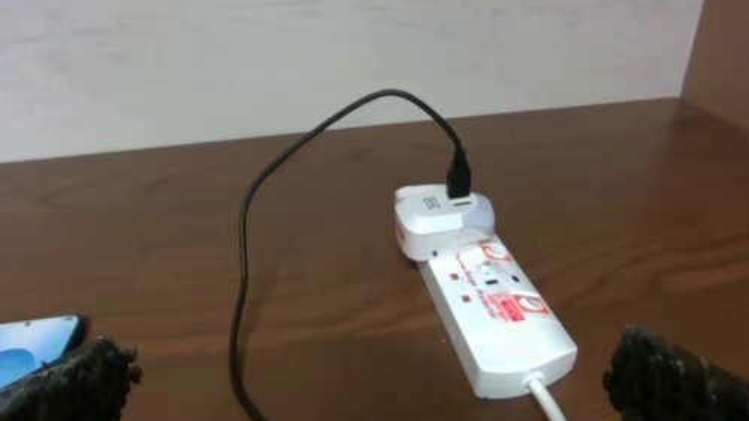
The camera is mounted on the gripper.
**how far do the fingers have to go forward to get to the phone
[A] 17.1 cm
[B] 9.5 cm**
A

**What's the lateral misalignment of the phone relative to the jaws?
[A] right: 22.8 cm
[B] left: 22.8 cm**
B

